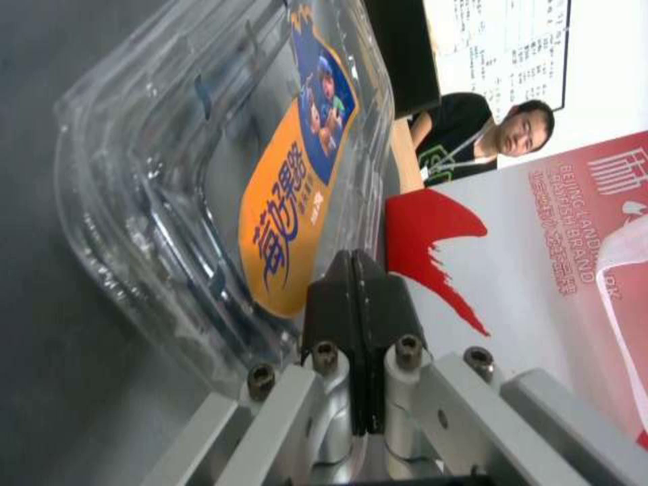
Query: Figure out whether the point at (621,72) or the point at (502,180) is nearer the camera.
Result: point at (502,180)
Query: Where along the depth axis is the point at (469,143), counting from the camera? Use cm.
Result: 177.9
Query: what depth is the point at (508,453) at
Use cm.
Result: 6.4
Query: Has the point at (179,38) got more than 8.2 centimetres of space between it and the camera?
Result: Yep
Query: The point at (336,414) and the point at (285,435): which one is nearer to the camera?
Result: point at (285,435)
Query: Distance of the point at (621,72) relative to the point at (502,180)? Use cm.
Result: 288.1
